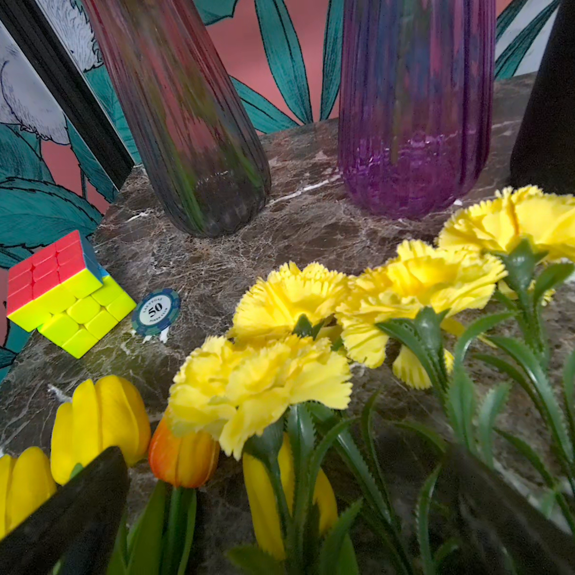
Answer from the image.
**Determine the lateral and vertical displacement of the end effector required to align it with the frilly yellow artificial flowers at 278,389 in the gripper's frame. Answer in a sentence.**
I'd say 0.1 centimetres to the left and 0.8 centimetres up.

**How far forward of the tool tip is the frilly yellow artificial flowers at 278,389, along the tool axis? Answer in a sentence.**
It's 1.9 centimetres.

